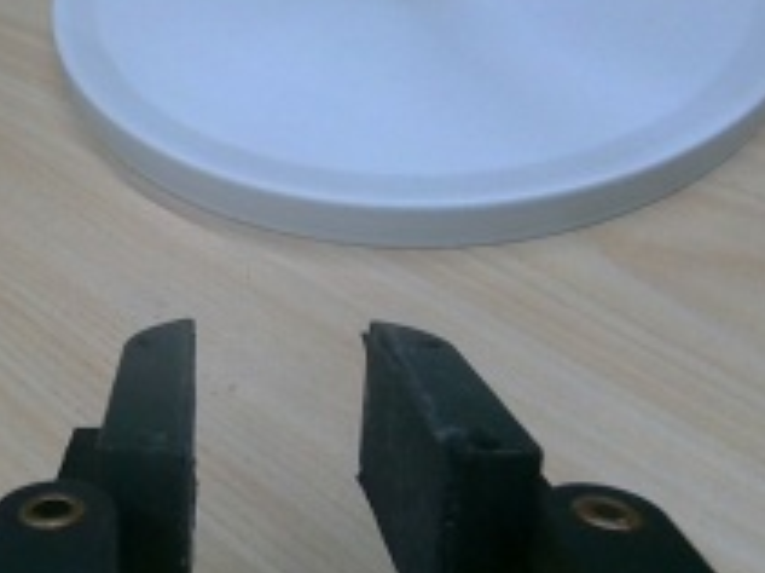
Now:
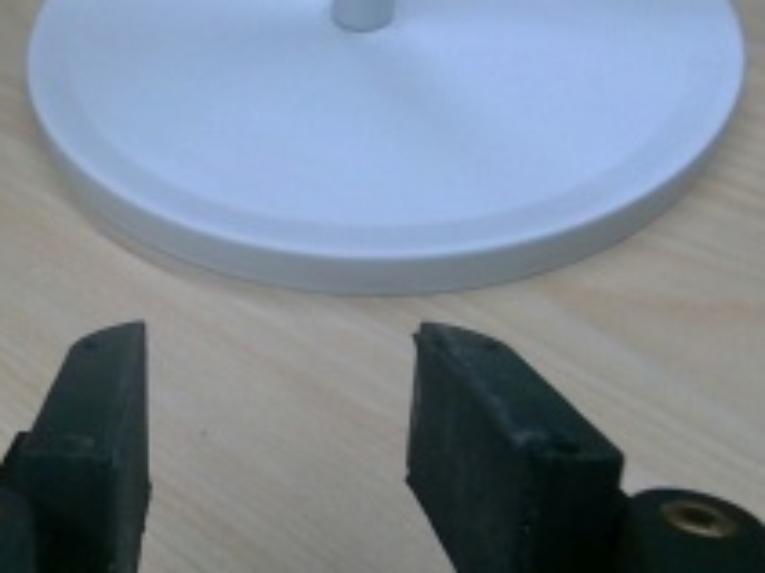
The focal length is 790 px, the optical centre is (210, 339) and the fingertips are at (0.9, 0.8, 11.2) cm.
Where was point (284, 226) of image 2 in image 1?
[317, 175]
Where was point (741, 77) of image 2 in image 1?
out of view
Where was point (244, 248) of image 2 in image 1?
[275, 199]
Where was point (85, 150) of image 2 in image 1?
[111, 99]
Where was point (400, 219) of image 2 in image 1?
[439, 168]
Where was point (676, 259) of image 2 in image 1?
[735, 210]
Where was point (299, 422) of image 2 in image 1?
[330, 376]
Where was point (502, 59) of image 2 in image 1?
[549, 2]
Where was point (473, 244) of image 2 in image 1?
[516, 194]
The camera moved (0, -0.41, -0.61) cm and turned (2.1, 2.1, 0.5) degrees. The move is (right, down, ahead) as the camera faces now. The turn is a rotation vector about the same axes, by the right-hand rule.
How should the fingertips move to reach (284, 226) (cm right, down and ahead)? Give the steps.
Match in image 1: (317, 175)
Lens distortion: small
With the camera's turn undone = (317, 175) rotated by (-2.1, -2.1, -0.5) degrees = (286, 205)
Disparity in y = 205 - 226 = -21 px
Pixels from centre = 205 - 339 = -134 px
Depth = (focal length * move down - pixels from centre * move ahead) / disparity = (790 * (-0.41) - (-134) * (-0.61)) / (-21) = (-323.9 - 81.74) / (-21) = -405.64 / (-21) = 19.3 cm
Right of the camera = (x - centre x) * depth / focal length = (284 - 210) * 19.3 / 790 = 1.8 cm
Down from the camera = (y - centre y) * depth / focal length = (226 - 339) * 19.3 / 790 = -2.8 cm
Offset = (right, down, depth) - fingertips = (1.8, -2.8, 19.3) - (0.9, 0.8, 11.2) = (0.9, -3.6, 8.1) cm
Would the fingertips close on that exact spot? no
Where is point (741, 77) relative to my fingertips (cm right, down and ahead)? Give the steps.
Match in image 1: out of view, so can't triangulate
Depth ~ 20.5 cm
Right of the camera ~ 14.0 cm
Down from the camera ~ -6.9 cm
Offset = (right, down, depth) - fingertips = (14.0, -6.9, 20.5) - (0.9, 0.8, 11.2) = (13.1, -7.7, 9.3) cm
Would the fingertips close on that exact spot? no
